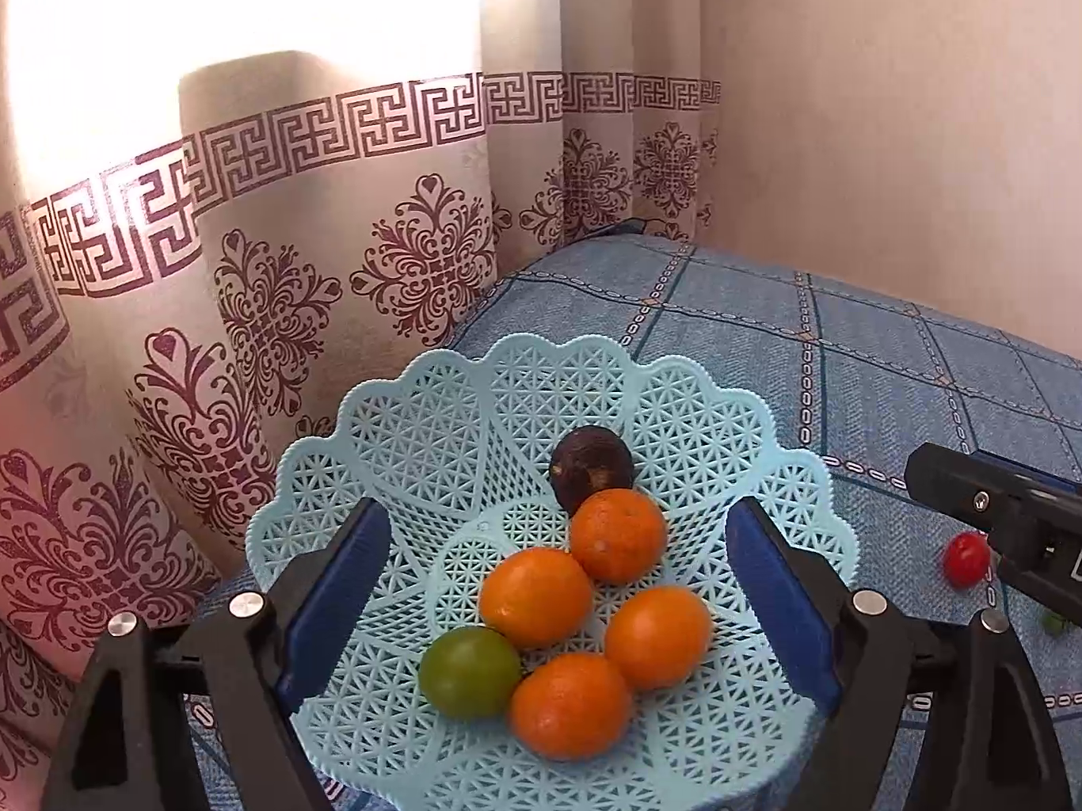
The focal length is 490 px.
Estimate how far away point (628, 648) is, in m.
0.141
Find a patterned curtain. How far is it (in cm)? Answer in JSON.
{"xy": [203, 300], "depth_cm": 16.3}
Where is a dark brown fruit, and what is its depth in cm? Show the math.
Pixel: (589, 466)
Opposite edges: (550, 483), (627, 446)
Span in pixels = sqrt((627 - 550)**2 + (483 - 446)**2) = 85 px
Actual span ~ 3.8 cm
Distance = focal length * actual span / span in pixels = 490 * 3.8 / 85 = 21.9 cm
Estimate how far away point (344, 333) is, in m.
0.367
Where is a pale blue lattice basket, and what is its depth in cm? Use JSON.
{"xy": [433, 427], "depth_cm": 23.0}
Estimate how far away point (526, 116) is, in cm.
40.5
